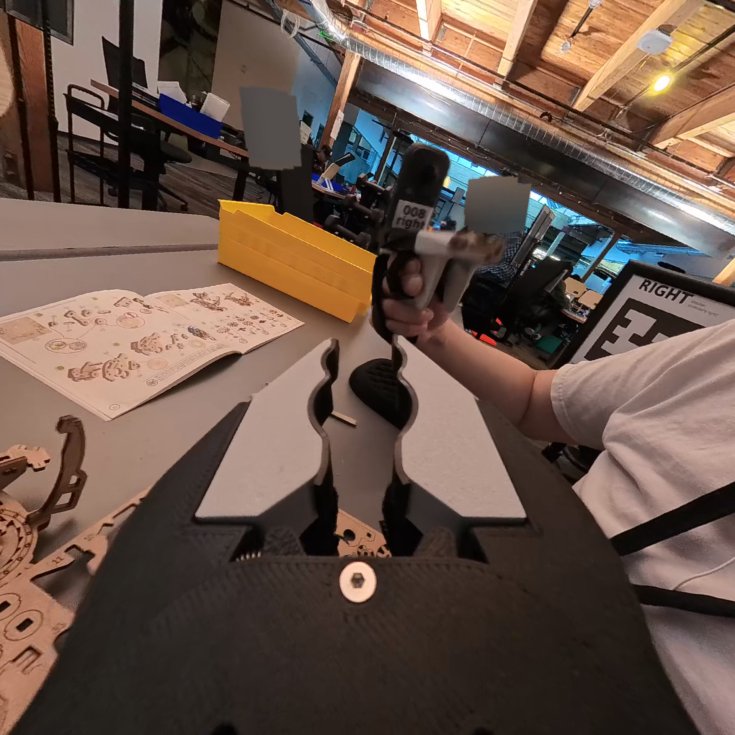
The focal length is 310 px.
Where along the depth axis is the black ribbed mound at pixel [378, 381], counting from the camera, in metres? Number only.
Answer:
0.396
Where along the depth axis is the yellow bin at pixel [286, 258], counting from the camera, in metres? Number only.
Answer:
0.530
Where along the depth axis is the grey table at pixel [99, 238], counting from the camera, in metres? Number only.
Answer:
0.448
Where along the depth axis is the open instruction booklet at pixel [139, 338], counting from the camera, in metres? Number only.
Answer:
0.289
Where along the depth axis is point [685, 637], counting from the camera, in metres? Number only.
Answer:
0.195
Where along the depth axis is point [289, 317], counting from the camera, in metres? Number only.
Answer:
0.490
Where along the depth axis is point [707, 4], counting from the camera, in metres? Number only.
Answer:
2.600
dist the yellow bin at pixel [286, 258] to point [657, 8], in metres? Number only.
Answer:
4.920
